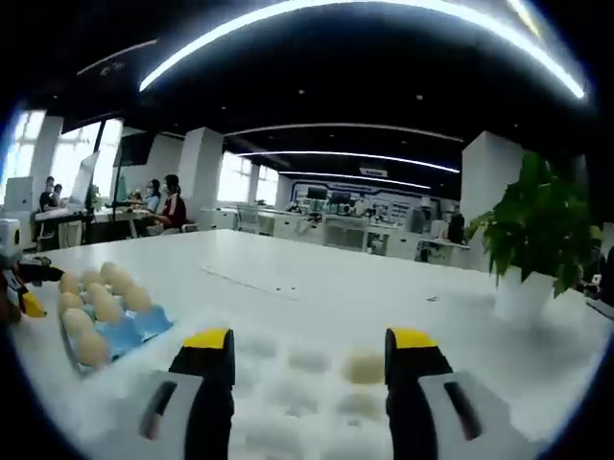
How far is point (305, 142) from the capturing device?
15.080 ft

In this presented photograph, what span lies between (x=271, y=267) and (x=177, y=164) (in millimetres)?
5113

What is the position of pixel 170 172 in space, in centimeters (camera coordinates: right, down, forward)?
(-343.4, -159.0, 390.6)

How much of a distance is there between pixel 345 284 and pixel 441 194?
5.983m

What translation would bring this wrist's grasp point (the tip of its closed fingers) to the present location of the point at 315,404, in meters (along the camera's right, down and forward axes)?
(-0.008, 0.070, -0.015)

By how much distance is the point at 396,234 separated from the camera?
7.884 feet

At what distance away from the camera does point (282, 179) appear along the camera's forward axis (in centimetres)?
624.4

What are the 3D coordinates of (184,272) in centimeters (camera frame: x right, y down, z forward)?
(-30.0, 8.4, 41.1)

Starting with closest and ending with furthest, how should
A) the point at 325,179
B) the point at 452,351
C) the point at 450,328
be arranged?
the point at 452,351
the point at 450,328
the point at 325,179

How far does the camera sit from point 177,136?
3794 millimetres

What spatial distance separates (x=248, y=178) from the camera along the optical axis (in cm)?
599.3

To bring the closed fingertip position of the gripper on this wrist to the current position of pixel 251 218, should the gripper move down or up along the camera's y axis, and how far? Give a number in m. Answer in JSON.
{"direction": "up", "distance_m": 0.362}

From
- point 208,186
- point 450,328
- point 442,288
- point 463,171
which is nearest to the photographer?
point 450,328

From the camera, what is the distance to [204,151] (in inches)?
145.80

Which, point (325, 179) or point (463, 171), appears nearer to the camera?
point (463, 171)

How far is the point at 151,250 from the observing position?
0.517 meters

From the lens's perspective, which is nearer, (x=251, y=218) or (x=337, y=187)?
(x=251, y=218)

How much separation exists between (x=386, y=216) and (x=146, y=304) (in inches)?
232.24

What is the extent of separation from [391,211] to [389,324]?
18.790 feet

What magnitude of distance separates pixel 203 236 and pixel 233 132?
165.02 inches

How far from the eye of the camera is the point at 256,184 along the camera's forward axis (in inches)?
237.43

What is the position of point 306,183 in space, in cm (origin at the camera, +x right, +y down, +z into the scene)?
(-12.0, -169.1, 615.7)

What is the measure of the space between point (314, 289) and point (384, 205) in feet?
18.496

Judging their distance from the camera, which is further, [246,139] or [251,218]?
[246,139]

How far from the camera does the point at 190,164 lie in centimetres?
360.8

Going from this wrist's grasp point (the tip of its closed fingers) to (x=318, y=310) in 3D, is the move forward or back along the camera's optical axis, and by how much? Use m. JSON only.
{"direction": "forward", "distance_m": 0.209}

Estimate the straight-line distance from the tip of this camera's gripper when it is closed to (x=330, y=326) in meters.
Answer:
0.183
